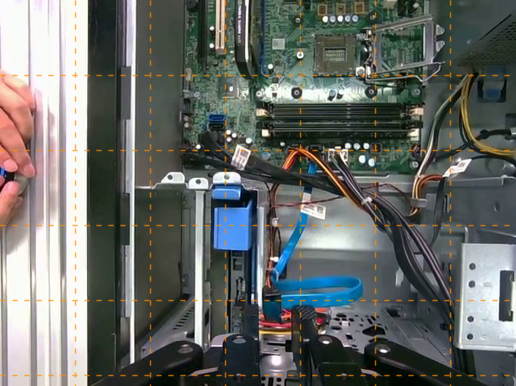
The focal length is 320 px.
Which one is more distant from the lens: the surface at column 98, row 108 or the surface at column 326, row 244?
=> The surface at column 326, row 244
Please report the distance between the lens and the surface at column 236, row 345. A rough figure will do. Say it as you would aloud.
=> Eleven centimetres
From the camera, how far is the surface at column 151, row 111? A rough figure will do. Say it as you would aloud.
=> Twenty-five centimetres
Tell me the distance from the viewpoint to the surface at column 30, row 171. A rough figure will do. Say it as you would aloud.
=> Thirty-seven centimetres
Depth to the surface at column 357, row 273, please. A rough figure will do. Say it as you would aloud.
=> Thirty-four centimetres
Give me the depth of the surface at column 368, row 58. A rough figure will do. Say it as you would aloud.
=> Thirty-two centimetres
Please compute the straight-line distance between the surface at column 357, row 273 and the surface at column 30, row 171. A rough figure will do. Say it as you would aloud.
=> Thirty-nine centimetres
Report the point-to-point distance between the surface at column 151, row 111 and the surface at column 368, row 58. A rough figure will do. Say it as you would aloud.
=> Twenty-two centimetres
